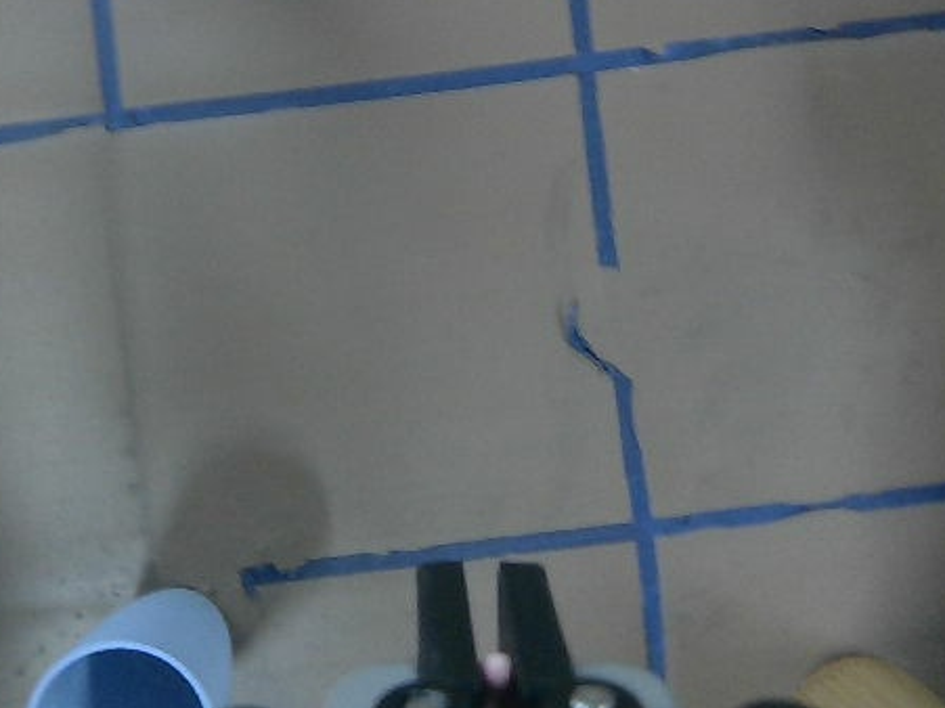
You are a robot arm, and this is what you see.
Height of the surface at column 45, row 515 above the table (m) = 0.000
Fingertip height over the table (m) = 0.334
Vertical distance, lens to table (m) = 0.493
